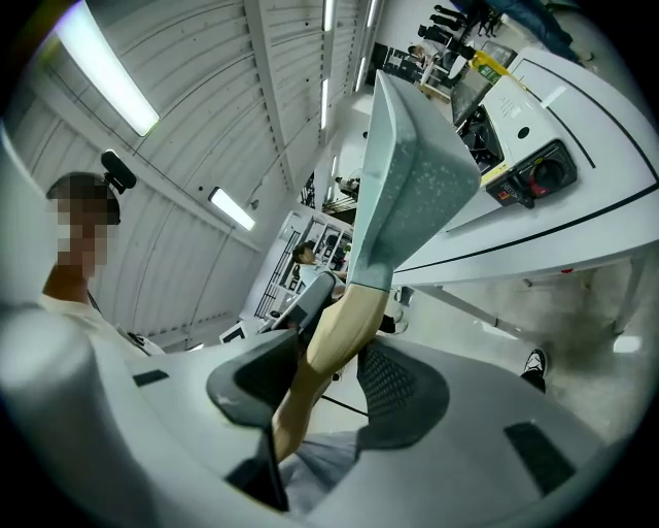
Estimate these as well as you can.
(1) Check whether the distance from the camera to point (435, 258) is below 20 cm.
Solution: nope
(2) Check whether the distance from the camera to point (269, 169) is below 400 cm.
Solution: yep
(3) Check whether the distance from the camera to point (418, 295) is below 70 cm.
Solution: nope
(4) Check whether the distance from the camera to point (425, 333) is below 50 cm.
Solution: nope
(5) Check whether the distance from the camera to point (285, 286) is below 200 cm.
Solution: nope
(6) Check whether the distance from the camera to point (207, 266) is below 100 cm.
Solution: nope
